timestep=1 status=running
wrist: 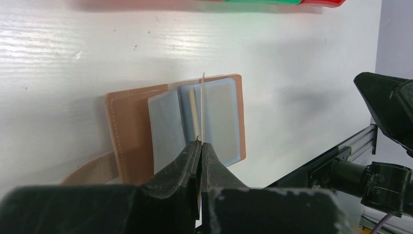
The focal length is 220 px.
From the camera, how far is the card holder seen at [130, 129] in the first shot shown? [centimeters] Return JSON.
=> {"estimate_cm": 18.3}
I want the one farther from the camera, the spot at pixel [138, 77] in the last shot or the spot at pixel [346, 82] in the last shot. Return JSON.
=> {"estimate": "spot at pixel [346, 82] in the last shot"}
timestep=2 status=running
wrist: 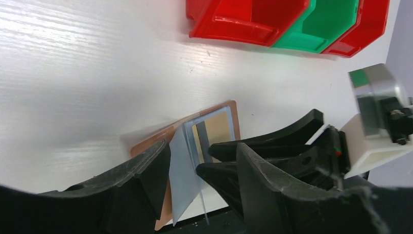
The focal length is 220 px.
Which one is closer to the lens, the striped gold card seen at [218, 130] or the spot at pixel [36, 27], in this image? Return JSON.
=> {"estimate": "spot at pixel [36, 27]"}
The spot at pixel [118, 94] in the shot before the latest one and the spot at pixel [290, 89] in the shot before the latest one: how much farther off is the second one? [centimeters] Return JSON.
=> {"estimate_cm": 15.9}
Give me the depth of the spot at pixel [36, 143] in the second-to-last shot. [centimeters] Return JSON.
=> {"estimate_cm": 14.8}
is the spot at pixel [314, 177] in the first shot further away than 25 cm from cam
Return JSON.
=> {"estimate": true}
